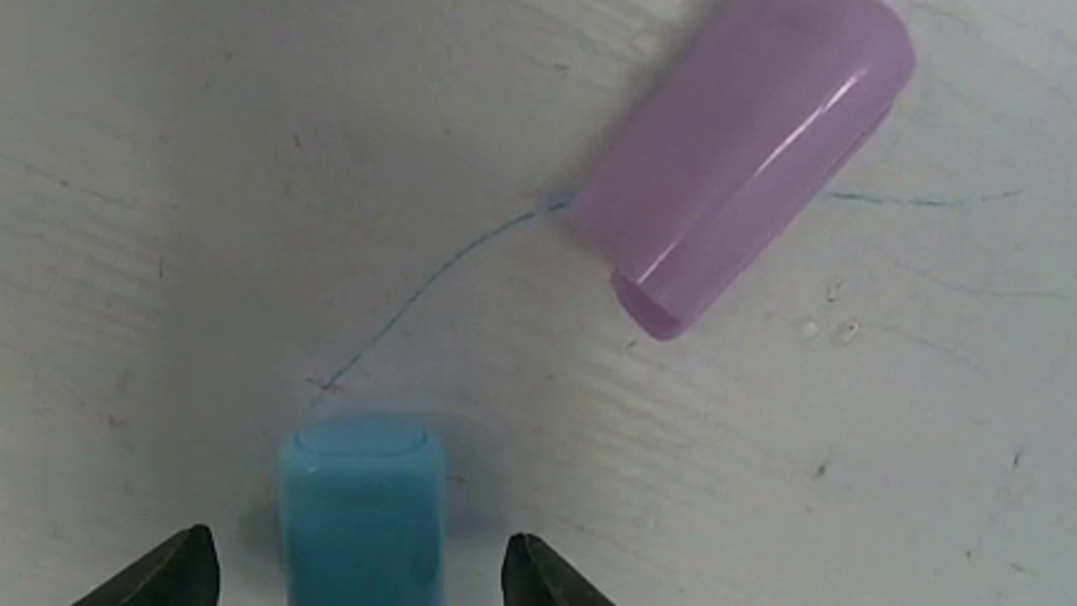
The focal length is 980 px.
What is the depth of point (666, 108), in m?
0.119
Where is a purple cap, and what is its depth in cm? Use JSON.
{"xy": [749, 143], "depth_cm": 11.1}
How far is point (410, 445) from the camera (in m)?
0.141
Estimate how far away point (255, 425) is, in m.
0.148
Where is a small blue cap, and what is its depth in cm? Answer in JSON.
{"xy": [362, 509], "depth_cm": 13.8}
